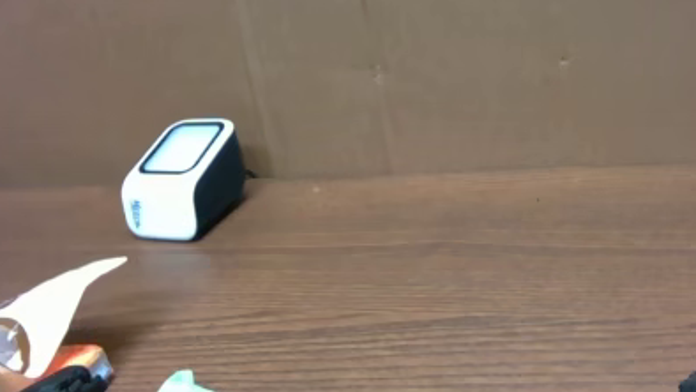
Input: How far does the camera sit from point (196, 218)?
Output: 58 cm.
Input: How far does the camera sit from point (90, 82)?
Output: 75 cm.
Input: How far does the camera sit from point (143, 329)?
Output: 47 cm.
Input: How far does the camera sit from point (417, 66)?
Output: 61 cm.
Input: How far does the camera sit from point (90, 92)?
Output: 75 cm.
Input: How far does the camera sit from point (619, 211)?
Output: 50 cm.
